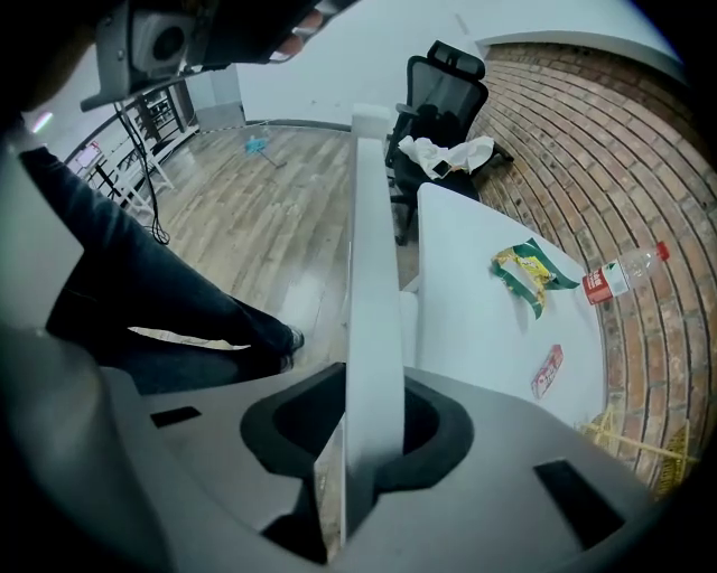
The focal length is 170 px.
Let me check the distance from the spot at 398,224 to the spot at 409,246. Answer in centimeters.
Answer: 19.4
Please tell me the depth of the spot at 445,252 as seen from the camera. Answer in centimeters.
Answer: 18.3
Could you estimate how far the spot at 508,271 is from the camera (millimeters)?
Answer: 165
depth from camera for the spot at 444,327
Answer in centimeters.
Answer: 14.8
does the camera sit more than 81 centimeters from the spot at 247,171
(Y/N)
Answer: Y
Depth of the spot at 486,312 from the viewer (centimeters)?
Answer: 16.1
